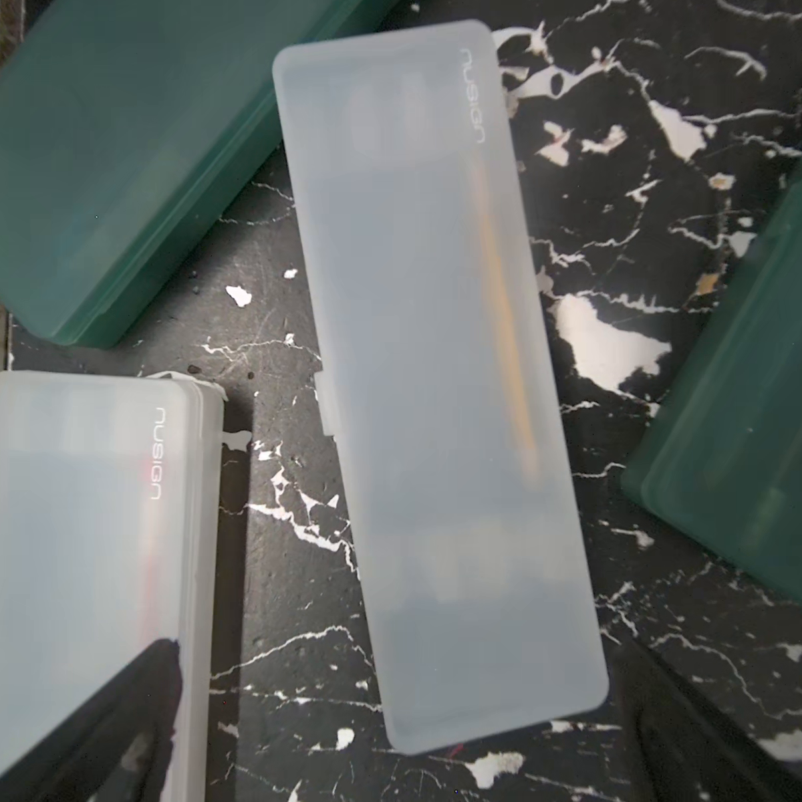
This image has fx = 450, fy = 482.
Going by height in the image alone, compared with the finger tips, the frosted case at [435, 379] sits higher.
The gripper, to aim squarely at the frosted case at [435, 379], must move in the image up.
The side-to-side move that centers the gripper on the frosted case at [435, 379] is 0.4 in right.
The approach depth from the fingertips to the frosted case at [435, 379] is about 2.5 in.
